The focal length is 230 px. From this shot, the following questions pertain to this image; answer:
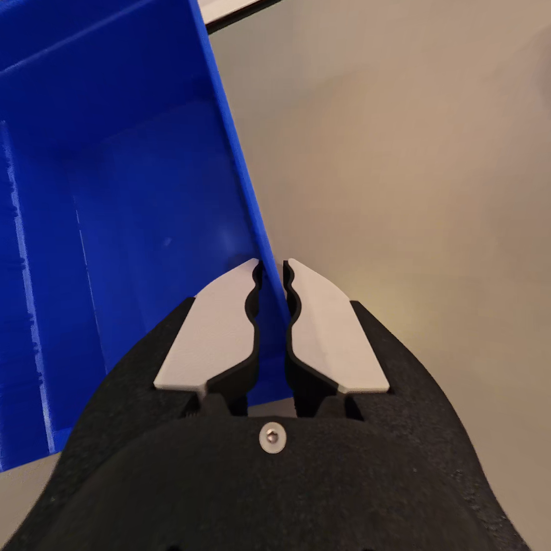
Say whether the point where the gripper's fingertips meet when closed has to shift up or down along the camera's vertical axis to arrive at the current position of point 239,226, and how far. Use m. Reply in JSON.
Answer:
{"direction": "up", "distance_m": 0.037}

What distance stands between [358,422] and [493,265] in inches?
8.13

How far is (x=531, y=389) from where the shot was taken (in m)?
0.172

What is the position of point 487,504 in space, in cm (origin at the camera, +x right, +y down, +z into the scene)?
(4.1, 4.4, 4.4)

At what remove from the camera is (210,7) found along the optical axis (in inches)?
9.42

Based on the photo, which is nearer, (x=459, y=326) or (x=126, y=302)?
(x=459, y=326)

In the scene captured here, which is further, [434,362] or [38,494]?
[38,494]

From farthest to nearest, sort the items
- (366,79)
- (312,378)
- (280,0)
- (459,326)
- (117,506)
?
(280,0)
(366,79)
(459,326)
(312,378)
(117,506)

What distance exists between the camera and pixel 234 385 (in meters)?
0.069

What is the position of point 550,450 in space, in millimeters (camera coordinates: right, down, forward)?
(199, 127, 167)

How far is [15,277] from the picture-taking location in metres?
0.179

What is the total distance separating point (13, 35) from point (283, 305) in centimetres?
25.5

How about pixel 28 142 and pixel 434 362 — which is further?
pixel 28 142

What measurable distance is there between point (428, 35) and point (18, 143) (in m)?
0.380

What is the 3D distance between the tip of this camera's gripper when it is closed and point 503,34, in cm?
28.2

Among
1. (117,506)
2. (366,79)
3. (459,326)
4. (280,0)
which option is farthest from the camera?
(280,0)

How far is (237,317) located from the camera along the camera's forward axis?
85 mm

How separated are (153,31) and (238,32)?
108 mm

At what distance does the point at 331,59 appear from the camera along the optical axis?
0.219m

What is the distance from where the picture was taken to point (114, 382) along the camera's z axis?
0.063 metres

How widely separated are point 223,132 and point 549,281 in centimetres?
30.0

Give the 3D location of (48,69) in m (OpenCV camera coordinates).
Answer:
(-0.173, -0.157, 0.176)

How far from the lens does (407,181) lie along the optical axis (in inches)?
7.84

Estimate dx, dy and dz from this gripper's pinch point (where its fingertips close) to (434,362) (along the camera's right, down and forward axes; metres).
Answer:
(0.128, 0.077, 0.040)

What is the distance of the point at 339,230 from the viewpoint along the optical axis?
0.205m

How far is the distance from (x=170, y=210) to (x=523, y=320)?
31.2 cm

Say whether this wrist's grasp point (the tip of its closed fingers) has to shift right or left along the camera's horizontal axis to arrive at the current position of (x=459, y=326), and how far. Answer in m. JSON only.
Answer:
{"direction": "right", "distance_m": 0.147}
